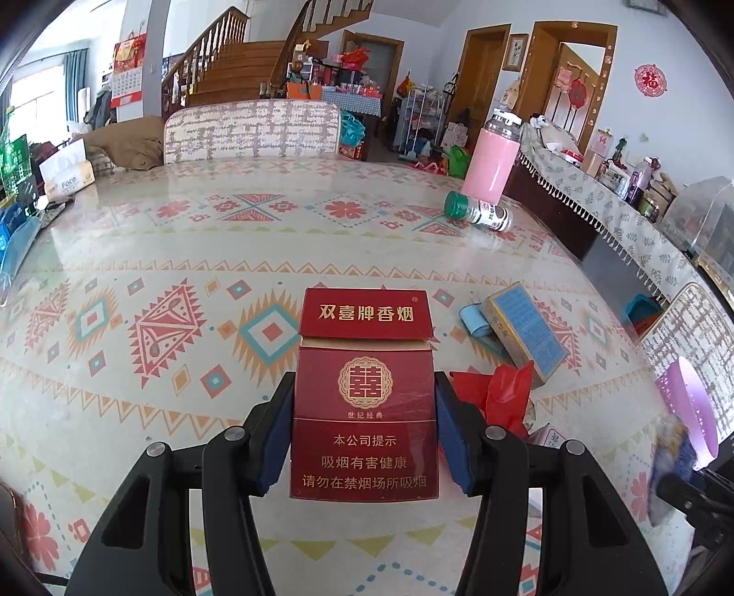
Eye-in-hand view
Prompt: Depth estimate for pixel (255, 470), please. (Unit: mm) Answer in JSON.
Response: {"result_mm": 62}

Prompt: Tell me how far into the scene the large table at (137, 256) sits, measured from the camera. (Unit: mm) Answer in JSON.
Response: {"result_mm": 235}

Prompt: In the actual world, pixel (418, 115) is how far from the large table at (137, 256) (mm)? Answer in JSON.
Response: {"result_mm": 3914}

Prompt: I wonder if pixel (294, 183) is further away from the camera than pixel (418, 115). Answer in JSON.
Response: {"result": false}

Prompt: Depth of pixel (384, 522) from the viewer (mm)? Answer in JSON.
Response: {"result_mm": 120}

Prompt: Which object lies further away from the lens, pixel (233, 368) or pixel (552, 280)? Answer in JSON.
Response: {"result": "pixel (552, 280)"}

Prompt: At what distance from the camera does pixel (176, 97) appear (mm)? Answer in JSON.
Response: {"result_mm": 2062}

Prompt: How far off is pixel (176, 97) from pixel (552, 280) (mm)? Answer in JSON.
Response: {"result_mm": 3875}

